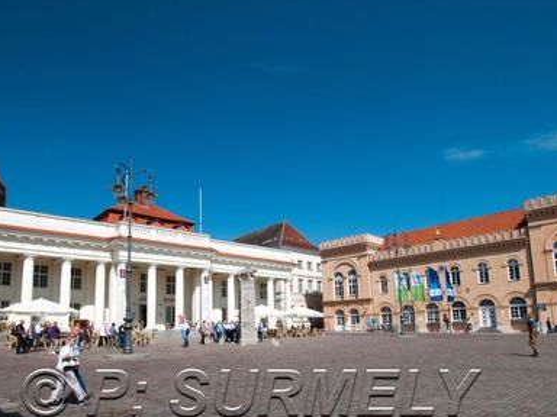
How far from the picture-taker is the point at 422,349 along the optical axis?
22359mm

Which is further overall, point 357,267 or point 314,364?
point 357,267

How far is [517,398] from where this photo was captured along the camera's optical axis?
9011 millimetres

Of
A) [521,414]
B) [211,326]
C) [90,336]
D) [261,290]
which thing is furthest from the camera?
[261,290]

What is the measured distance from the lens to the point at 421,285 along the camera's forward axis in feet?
156

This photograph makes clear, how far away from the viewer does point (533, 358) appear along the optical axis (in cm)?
1751

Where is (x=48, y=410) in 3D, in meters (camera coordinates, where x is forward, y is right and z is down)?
(7.79, -3.85, 3.39)

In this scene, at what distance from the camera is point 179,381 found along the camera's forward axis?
1152 centimetres

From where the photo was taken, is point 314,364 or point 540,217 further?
point 540,217

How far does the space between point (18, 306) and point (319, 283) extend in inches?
1914

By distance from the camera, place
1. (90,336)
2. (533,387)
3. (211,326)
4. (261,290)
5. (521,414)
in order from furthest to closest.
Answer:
(261,290), (211,326), (90,336), (533,387), (521,414)

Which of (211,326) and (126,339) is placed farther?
(211,326)

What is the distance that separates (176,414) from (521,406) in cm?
576

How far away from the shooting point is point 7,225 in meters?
35.9

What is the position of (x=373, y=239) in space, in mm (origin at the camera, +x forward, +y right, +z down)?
(59604, 11445, 3863)

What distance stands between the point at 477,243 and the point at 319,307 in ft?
80.8

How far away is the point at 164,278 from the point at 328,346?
25.2 metres

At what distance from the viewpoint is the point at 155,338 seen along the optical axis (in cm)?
3458

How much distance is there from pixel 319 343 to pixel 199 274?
20485 millimetres

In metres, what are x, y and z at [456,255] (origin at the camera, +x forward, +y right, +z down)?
(50.76, 18.13, 4.91)

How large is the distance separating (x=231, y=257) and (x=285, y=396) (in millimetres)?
41852

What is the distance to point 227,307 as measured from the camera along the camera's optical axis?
51314mm

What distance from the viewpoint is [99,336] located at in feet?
97.2
